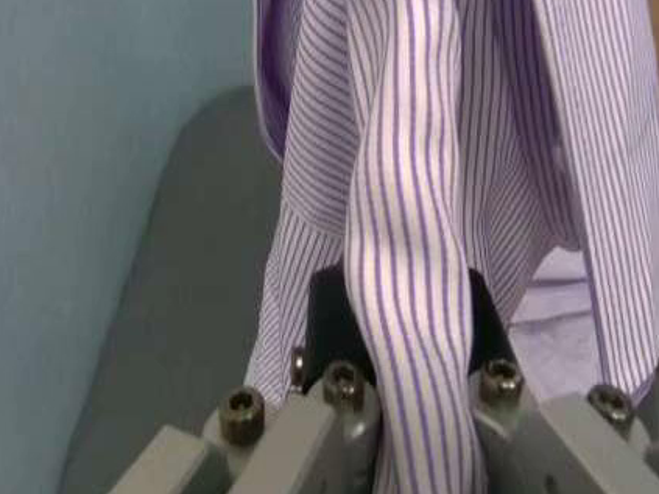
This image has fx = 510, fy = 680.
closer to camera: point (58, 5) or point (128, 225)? Going with point (58, 5).
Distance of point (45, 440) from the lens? That's 0.541 m.
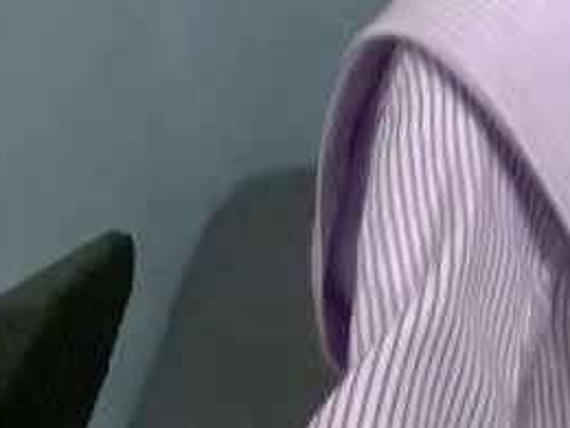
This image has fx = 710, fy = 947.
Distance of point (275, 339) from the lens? That's 0.712 m.
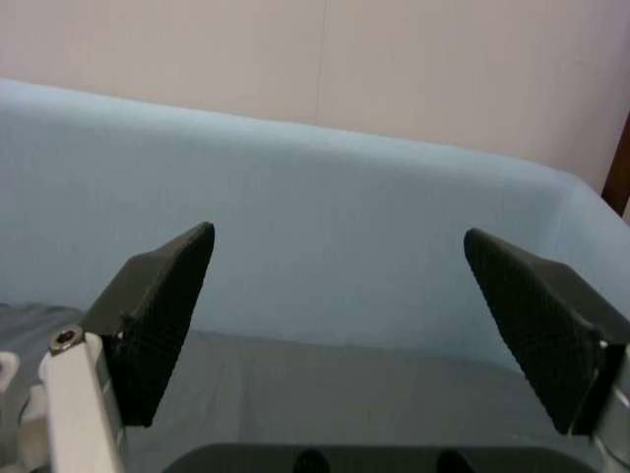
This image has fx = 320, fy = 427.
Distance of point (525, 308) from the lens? That's 0.095 m.
